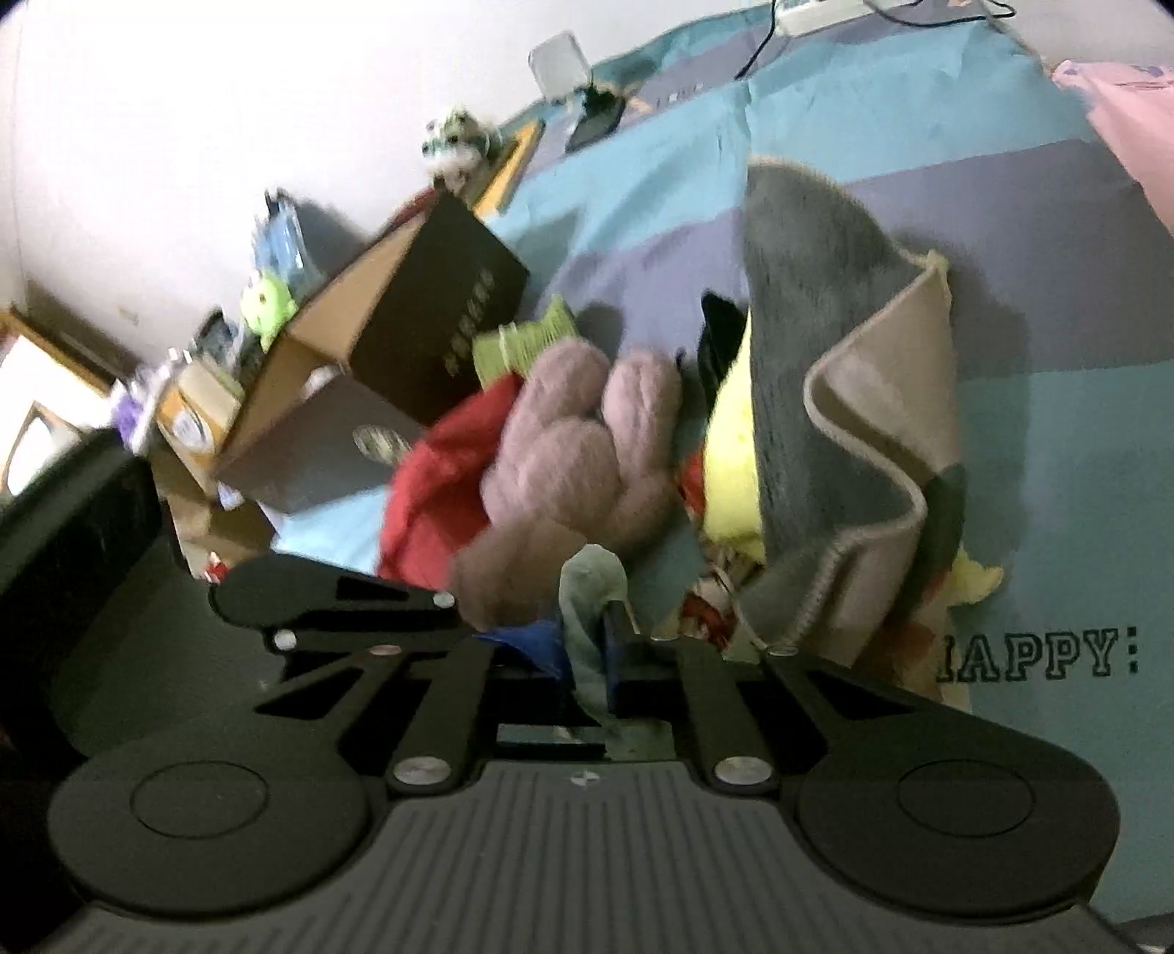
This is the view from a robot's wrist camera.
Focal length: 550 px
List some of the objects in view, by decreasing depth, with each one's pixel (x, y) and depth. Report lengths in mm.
- bright green plush toy: [267, 304]; 774 mm
- dark cardboard box: [365, 367]; 296 mm
- red cloth: [435, 508]; 238 mm
- pink plush toy: [584, 455]; 230 mm
- yellow plush toy: [732, 516]; 183 mm

